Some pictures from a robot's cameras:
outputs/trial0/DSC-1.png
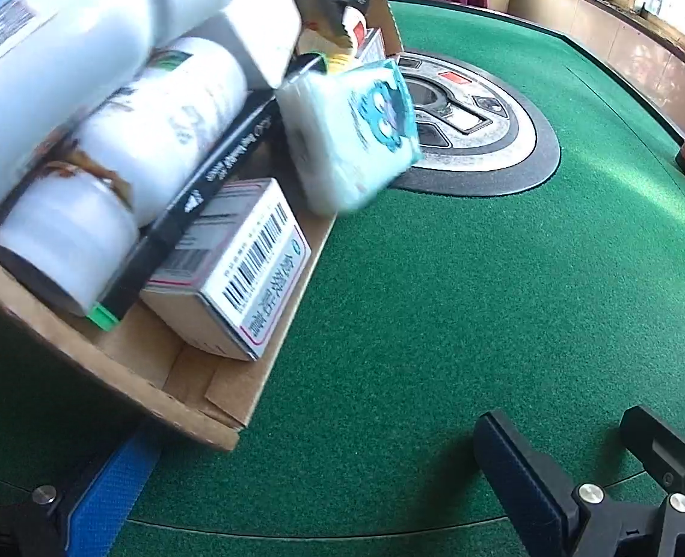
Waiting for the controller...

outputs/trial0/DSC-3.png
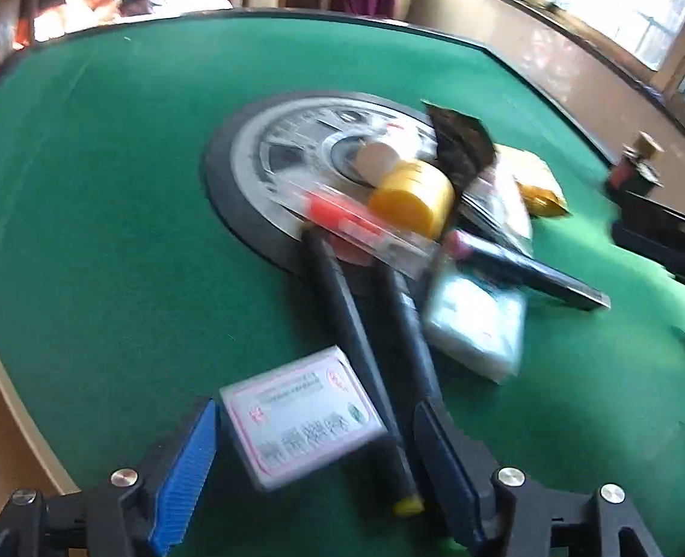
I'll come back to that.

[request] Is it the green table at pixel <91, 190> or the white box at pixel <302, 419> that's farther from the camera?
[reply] the green table
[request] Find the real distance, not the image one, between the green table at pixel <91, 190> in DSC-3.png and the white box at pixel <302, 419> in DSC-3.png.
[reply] approx. 19.9 cm
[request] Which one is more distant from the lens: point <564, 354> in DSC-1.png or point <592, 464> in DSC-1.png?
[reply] point <564, 354> in DSC-1.png
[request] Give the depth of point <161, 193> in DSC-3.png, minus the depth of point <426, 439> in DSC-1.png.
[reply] 7.9 cm
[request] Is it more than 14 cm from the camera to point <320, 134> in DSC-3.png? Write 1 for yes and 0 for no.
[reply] 1
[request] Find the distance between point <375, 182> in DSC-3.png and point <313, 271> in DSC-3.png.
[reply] approx. 8.4 cm
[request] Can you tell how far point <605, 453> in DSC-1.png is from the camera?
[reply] approx. 11.5 cm
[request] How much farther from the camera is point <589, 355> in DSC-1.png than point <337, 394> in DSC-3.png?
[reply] 3.2 cm
